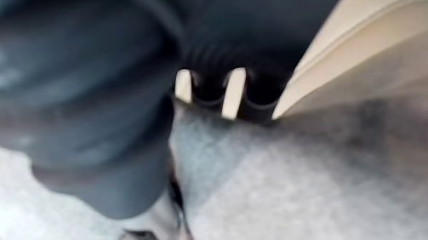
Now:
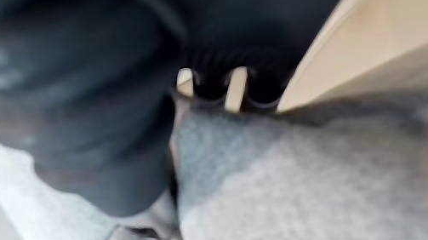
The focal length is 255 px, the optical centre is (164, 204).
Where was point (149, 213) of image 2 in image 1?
moved
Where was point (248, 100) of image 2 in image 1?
on the gripper
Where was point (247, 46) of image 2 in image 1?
on the gripper
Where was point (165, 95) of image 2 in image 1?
on the gripper
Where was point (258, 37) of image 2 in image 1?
on the gripper
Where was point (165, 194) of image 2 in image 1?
on the gripper
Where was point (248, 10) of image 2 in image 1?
on the gripper
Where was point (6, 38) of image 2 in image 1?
on the gripper
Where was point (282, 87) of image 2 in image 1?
on the gripper
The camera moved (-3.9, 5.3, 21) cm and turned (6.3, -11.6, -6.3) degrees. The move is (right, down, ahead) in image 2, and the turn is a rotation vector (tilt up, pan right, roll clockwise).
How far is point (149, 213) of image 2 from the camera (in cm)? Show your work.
In image 1: it moved, so can't triangulate
Depth: about 9.3 cm
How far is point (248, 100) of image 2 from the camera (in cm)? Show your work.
In image 1: it moves with the camera, so can't triangulate
Depth: about 10.9 cm
